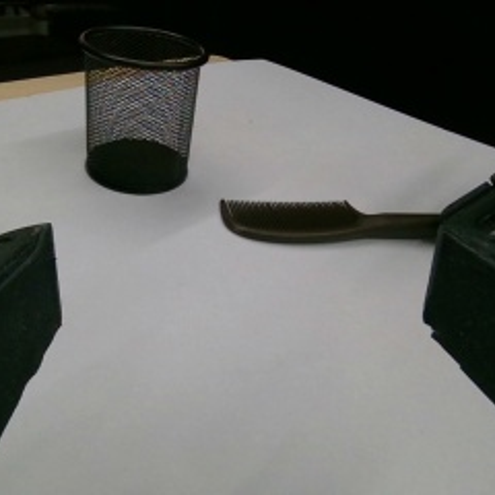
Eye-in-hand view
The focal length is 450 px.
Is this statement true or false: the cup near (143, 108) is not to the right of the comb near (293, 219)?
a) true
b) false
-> a)
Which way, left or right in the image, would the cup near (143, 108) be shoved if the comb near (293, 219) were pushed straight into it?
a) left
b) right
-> a)
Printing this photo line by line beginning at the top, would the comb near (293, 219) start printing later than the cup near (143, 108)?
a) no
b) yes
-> b)
